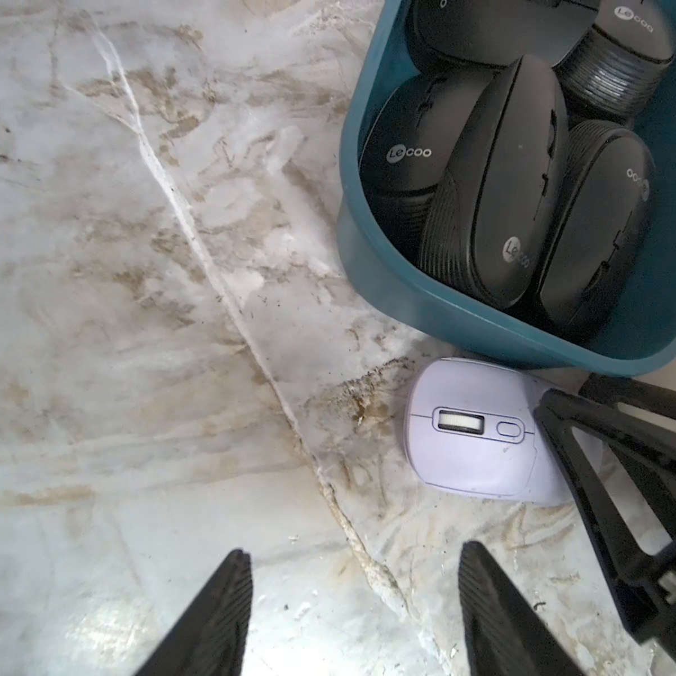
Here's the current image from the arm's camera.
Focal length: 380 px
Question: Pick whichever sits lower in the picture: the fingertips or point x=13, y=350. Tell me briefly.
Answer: The fingertips are lower in the picture.

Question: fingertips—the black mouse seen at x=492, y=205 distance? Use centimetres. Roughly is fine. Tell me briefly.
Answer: Around 12 centimeters to the black mouse seen at x=492, y=205.

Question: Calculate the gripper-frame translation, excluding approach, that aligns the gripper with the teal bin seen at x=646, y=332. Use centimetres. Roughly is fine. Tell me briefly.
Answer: Shift it 13 centimeters to the right and 2 centimeters up.

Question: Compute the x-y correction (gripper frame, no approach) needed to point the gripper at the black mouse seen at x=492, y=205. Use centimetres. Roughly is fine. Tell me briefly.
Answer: Move 5 centimeters to the right and 7 centimeters up.

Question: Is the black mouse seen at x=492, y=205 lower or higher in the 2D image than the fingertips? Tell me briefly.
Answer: In the 2D image, the black mouse seen at x=492, y=205 appears higher than the fingertips.

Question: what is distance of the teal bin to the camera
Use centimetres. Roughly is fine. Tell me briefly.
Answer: Around 17 centimeters.

